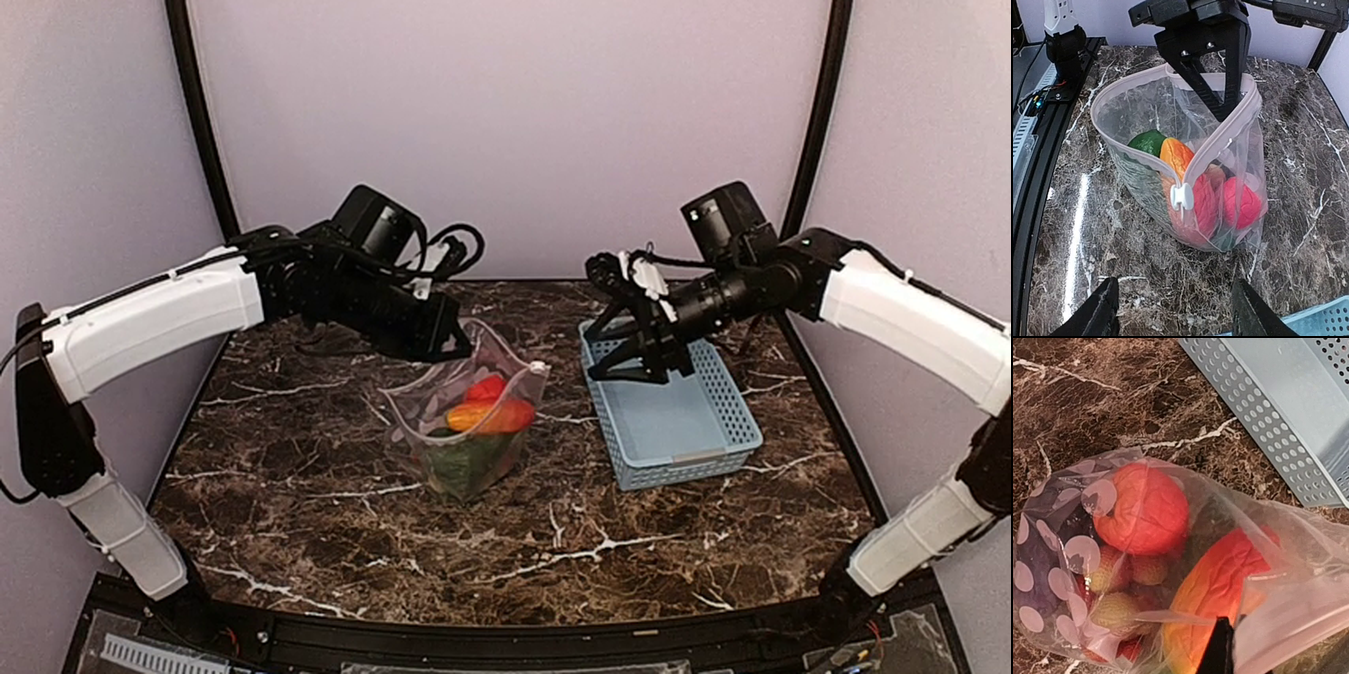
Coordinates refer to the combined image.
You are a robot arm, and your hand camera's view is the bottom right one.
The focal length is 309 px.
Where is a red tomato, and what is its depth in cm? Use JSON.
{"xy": [1144, 508], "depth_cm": 18.9}
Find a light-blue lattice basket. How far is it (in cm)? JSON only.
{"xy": [1297, 373], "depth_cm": 42.6}
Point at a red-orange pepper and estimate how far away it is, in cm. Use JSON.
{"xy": [1216, 584], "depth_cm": 16.2}
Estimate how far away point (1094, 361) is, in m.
0.316
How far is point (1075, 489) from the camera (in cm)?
21.2
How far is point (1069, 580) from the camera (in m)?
0.197
